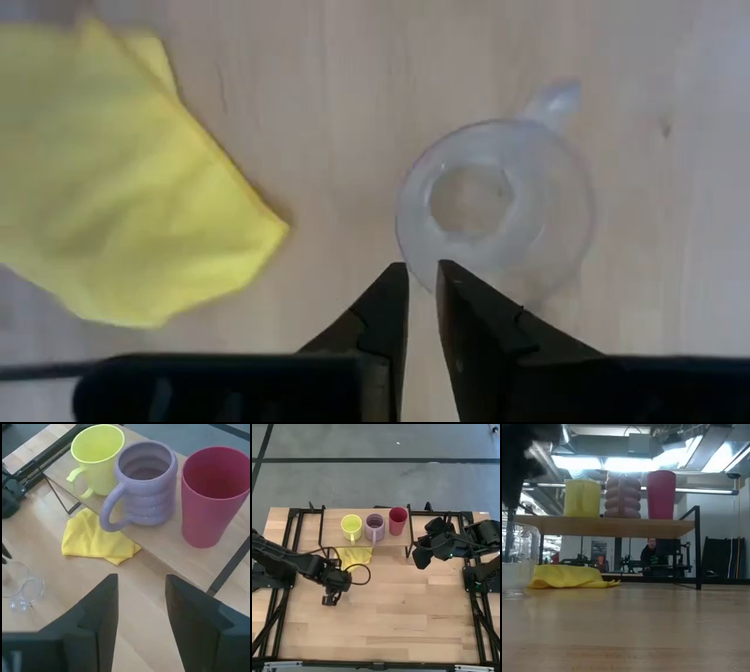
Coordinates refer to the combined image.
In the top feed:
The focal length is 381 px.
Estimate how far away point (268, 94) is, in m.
0.23
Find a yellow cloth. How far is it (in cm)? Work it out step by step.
Location: (118, 186)
Edge pixels: (144, 32), (144, 327)
Size in pixels = 327 - 32 = 295 px
Physical size ~ 17.7 cm
Depth = focal length * physical size / size in pixels = 381 * 17.7 / 295 = 22.9 cm
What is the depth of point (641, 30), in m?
0.20
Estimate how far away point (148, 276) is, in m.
0.21
